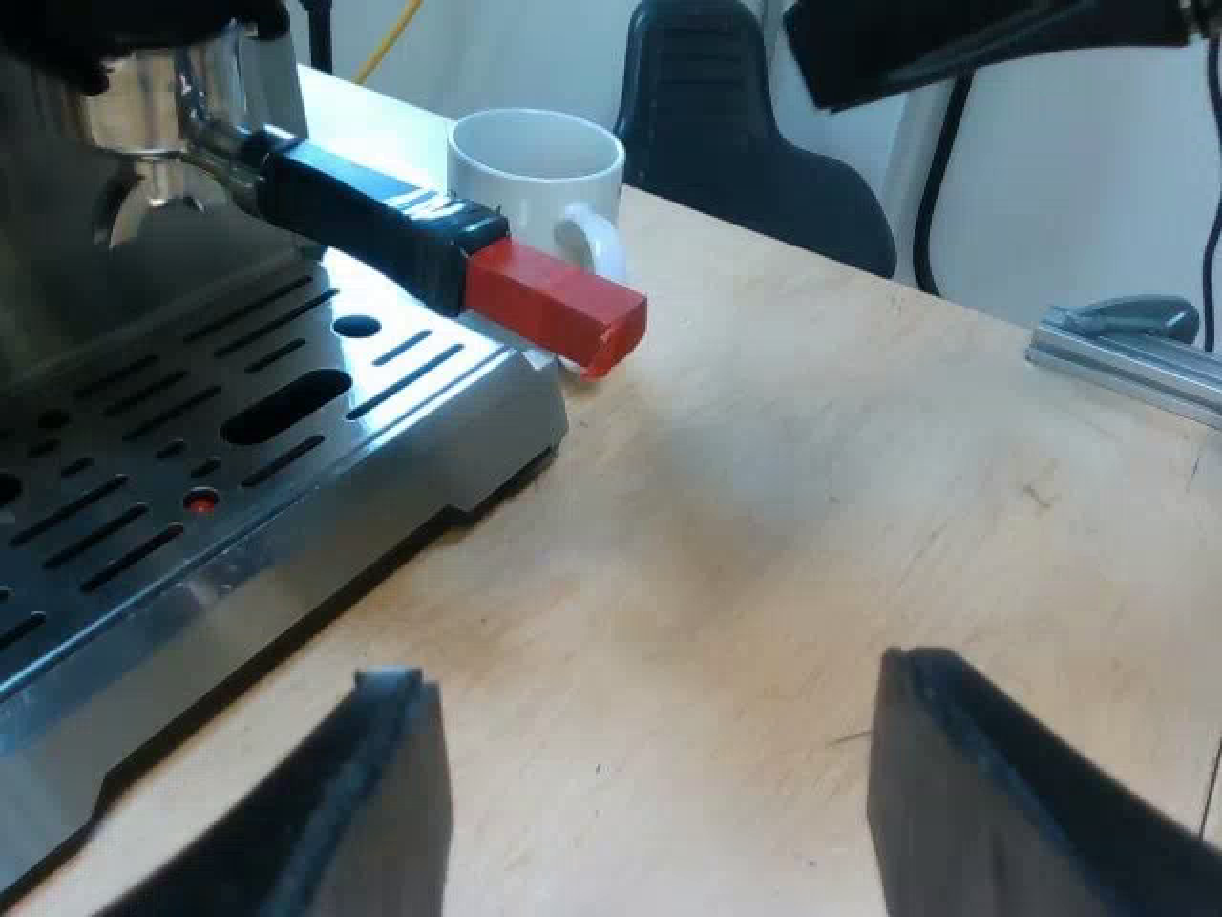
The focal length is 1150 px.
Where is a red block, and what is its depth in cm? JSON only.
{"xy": [558, 306], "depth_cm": 29.2}
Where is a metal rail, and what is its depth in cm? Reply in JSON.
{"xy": [1127, 363], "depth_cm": 59.4}
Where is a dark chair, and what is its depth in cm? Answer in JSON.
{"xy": [736, 115], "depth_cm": 115.3}
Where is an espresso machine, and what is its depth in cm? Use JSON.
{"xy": [113, 115], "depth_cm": 33.0}
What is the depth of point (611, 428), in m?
0.524
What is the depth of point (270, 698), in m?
0.383
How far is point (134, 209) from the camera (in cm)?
36.5
